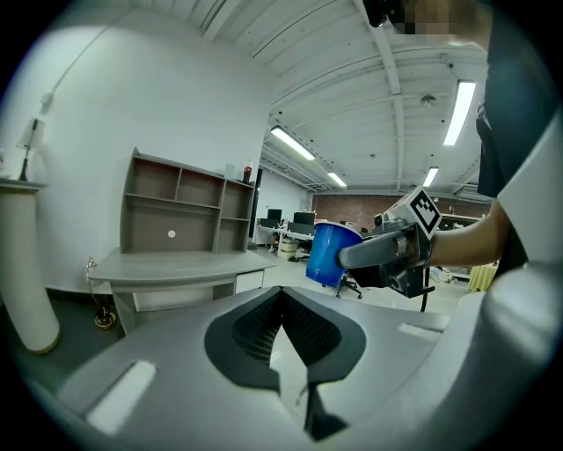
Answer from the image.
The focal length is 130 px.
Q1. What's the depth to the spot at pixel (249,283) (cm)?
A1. Maybe 79.5 centimetres.

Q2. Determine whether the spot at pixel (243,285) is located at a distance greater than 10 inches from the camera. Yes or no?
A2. Yes

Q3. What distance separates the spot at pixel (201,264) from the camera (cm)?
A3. Its depth is about 68.2 centimetres.

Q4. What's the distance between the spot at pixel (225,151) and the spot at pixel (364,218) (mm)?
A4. 5181 millimetres or so.

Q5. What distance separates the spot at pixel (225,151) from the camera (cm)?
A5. Close to 99.1 centimetres.

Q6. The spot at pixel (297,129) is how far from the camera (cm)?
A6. Depth: 239.8 centimetres.

